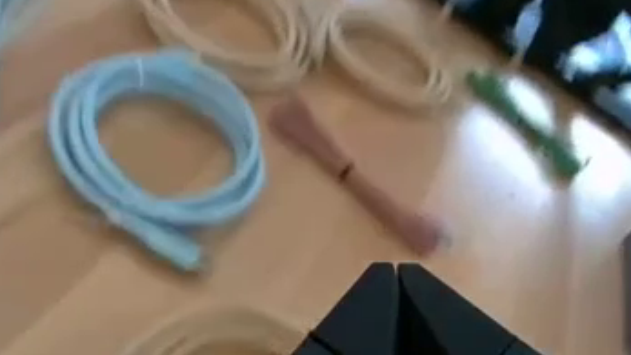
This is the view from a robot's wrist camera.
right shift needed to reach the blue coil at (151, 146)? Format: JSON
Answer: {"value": false}
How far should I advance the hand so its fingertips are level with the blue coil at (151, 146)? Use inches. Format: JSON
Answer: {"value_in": 10.4}
